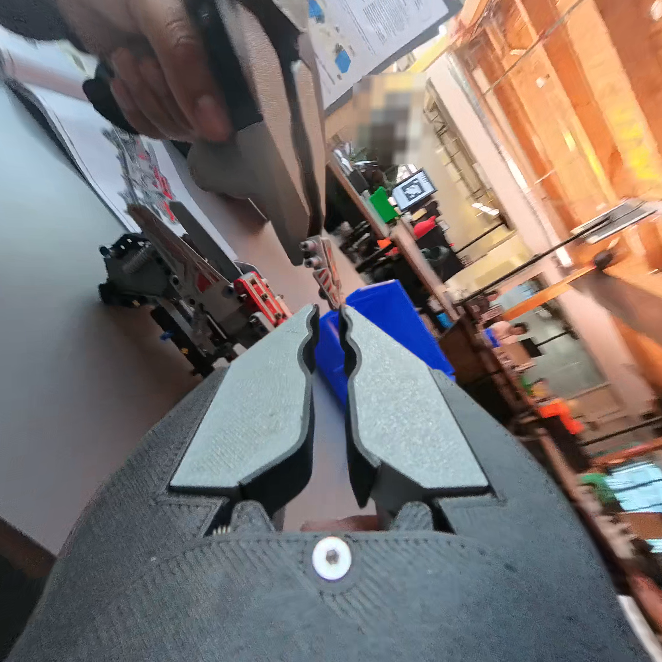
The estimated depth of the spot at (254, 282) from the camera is 224 millimeters.
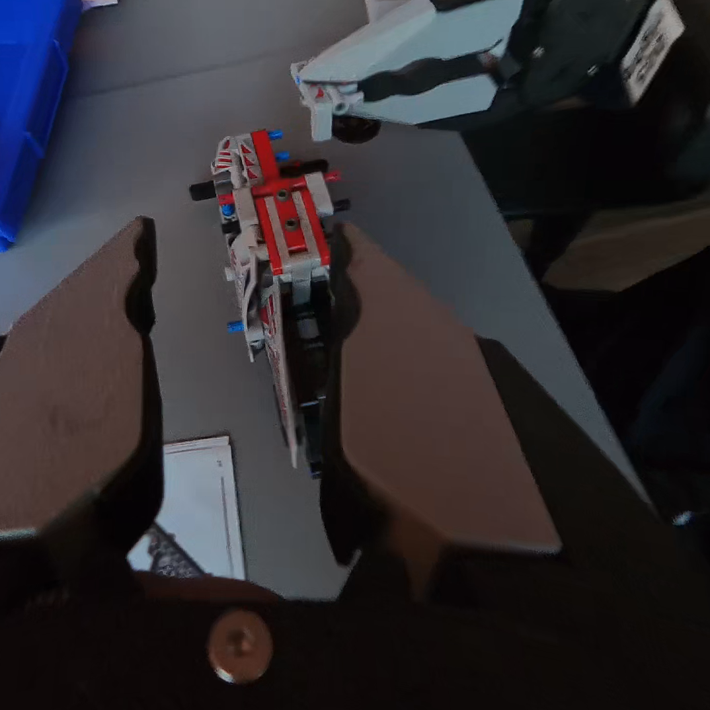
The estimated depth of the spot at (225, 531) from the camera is 266 millimeters.
